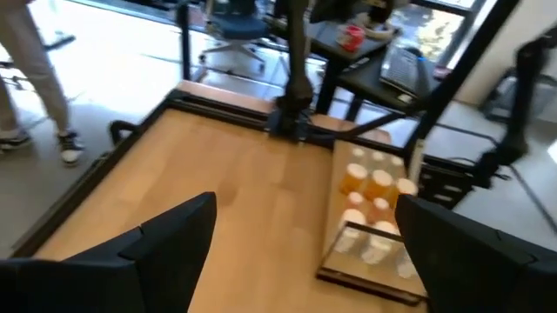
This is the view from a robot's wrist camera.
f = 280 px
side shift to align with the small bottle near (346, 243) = right by 10.9 centimetres
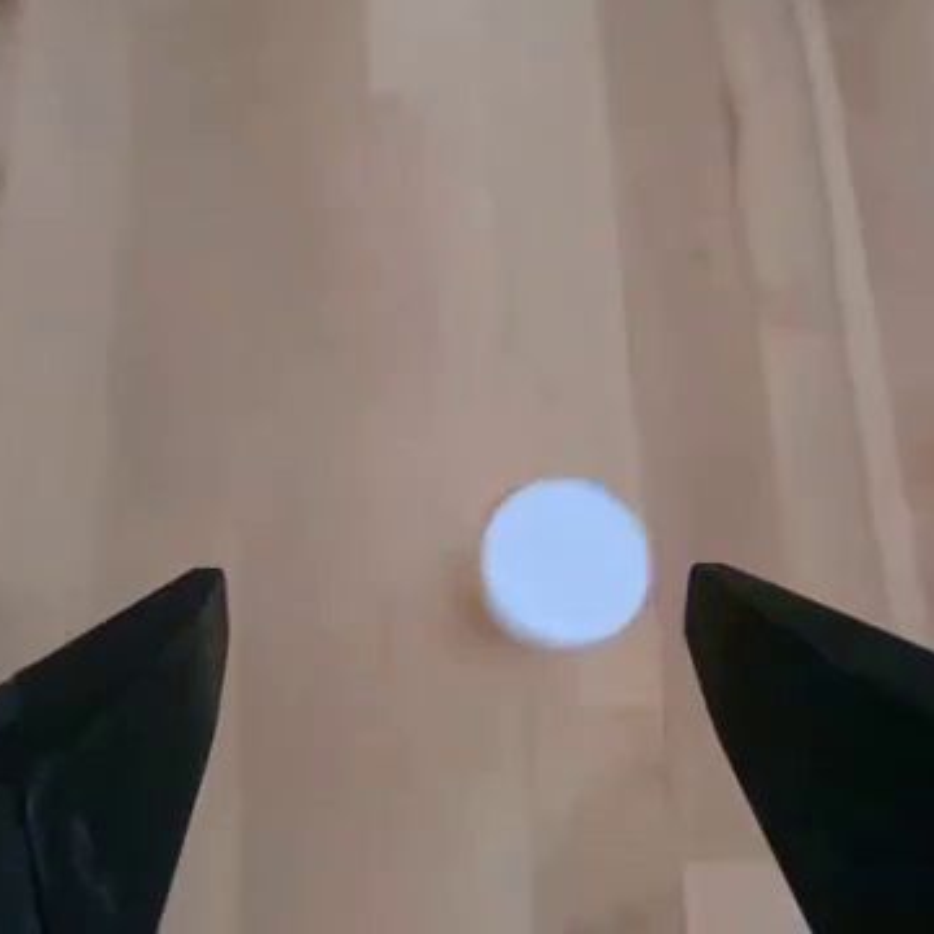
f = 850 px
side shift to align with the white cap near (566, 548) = right by 3.6 centimetres
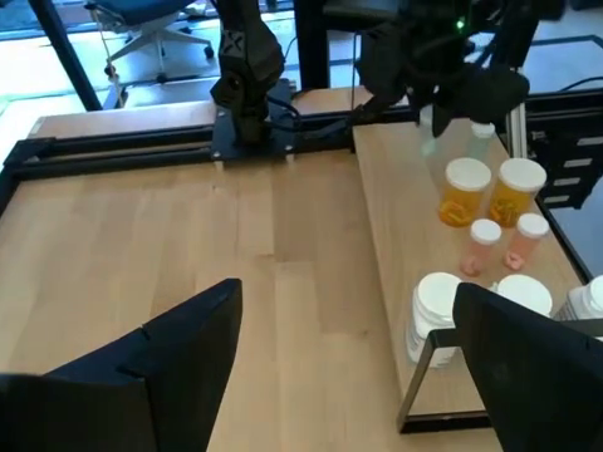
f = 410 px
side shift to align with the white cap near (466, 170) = right by 14.9 centimetres
